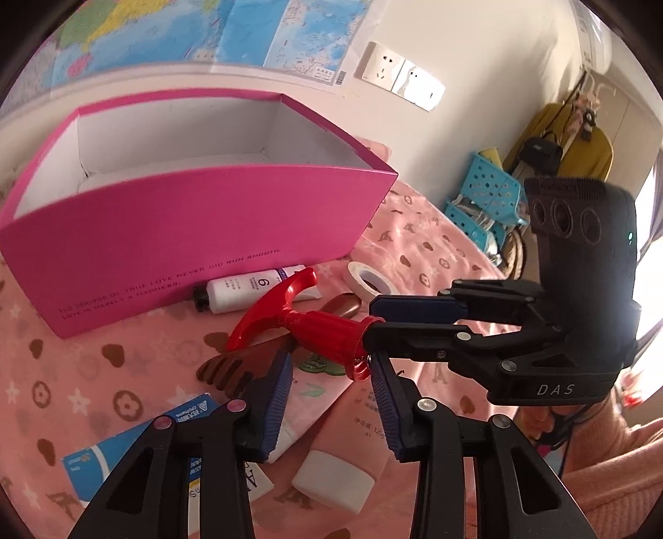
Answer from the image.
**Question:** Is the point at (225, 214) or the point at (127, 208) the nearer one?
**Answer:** the point at (127, 208)

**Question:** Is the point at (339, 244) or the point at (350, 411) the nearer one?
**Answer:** the point at (350, 411)

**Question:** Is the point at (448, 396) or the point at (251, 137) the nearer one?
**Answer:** the point at (448, 396)

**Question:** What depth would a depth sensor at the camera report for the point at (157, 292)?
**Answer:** 14.4cm

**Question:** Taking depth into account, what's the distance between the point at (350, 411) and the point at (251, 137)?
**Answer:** 36.9cm

